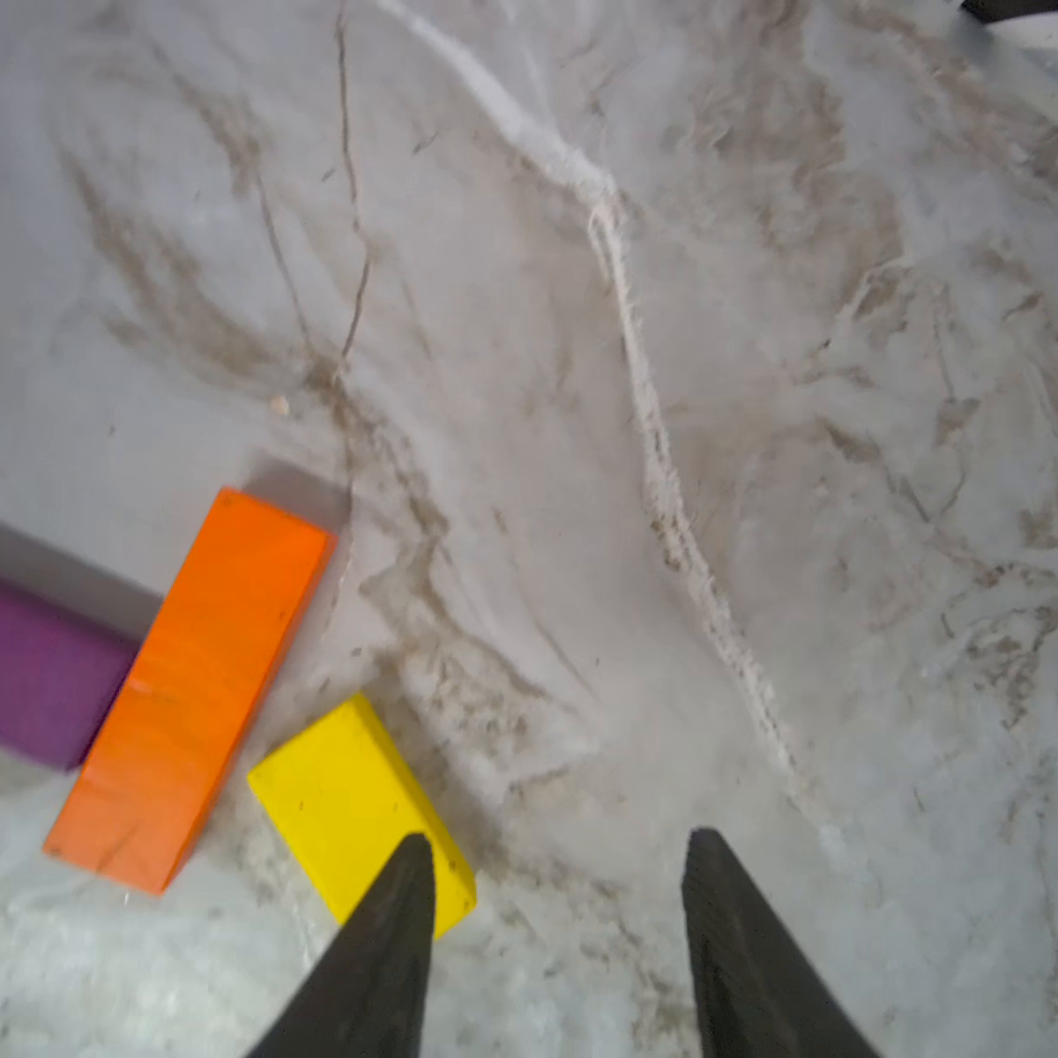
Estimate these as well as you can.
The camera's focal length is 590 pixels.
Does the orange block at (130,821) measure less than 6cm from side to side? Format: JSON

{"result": true}

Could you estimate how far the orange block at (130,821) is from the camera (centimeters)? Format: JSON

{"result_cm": 14.0}

